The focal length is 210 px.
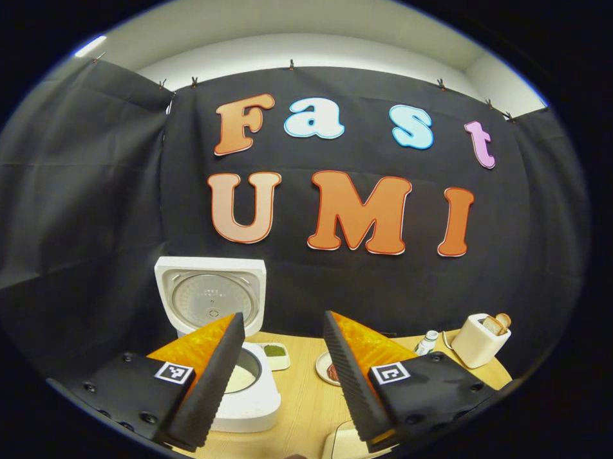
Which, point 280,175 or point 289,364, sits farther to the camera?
point 280,175

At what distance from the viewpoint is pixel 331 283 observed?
0.74 m

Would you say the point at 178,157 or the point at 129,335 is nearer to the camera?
the point at 129,335

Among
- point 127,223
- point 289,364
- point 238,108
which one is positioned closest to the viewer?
point 289,364

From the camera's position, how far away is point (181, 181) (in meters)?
0.82

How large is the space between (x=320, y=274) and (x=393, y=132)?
2.192 feet

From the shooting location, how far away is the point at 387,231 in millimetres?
687

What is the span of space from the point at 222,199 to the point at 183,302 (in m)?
0.54

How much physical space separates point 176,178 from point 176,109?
1.571 feet

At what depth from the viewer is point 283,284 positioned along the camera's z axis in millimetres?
774

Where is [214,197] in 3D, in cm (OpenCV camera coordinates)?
(-39.0, -15.7, 80.4)

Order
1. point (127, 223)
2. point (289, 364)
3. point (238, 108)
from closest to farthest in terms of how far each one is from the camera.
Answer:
point (289, 364)
point (127, 223)
point (238, 108)

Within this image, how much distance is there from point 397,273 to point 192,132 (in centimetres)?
115.5

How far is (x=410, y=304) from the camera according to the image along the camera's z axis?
0.70 m

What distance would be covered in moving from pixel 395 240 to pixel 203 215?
0.79 metres

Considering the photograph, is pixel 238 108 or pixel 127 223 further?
pixel 238 108

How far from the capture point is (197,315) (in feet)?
1.33

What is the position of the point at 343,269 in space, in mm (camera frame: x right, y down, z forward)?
(137, 162, 728)

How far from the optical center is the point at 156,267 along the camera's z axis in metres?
0.34

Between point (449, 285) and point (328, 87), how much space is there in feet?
3.44

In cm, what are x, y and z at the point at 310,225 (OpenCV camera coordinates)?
(1.3, -1.7, 73.4)

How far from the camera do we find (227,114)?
76.0 centimetres

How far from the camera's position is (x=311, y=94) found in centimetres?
68.8
